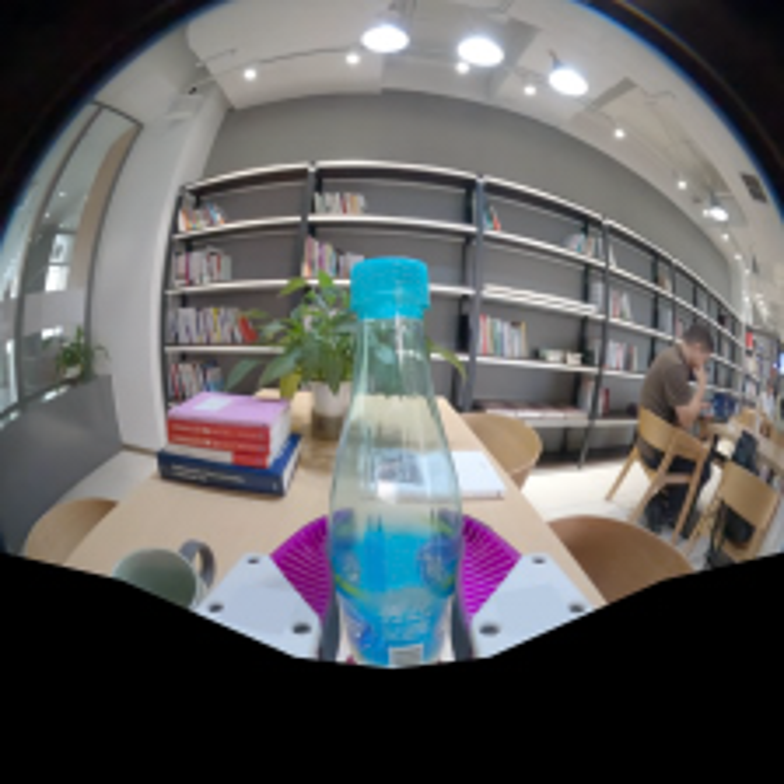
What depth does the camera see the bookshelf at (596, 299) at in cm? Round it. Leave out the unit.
194
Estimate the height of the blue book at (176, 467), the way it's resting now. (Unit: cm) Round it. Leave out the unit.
5
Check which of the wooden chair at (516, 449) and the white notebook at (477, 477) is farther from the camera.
wooden chair
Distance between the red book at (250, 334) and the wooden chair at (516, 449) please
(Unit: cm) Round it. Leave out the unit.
177
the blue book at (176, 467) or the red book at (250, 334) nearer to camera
blue book
